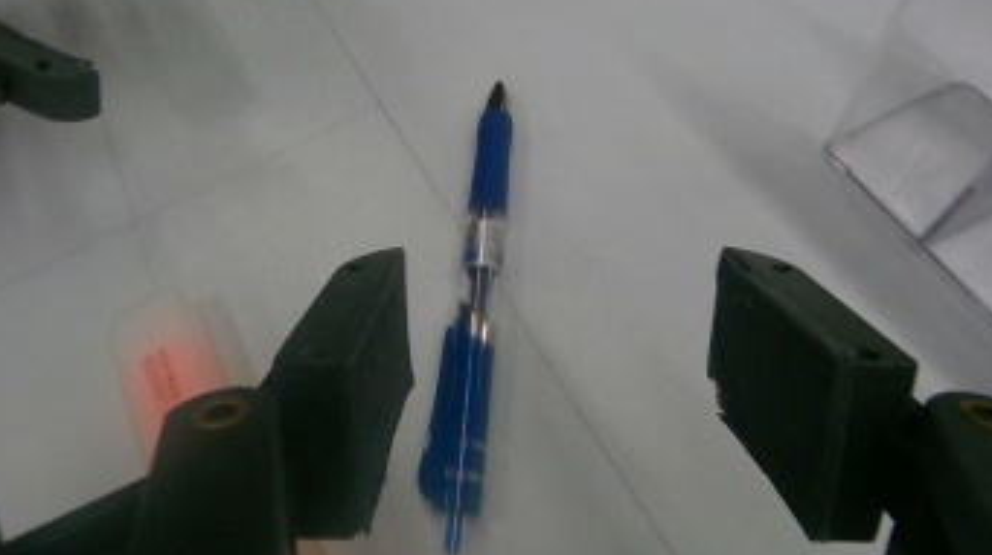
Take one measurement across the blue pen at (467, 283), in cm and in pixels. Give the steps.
Real size ≈ 12.8 cm
Endpoints: (445, 550), (481, 118)
Apparent size = √((481 − 445)² + (550 − 118)²) = 433 px
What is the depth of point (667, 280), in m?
0.182
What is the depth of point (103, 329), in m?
0.192
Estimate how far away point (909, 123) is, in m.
0.165
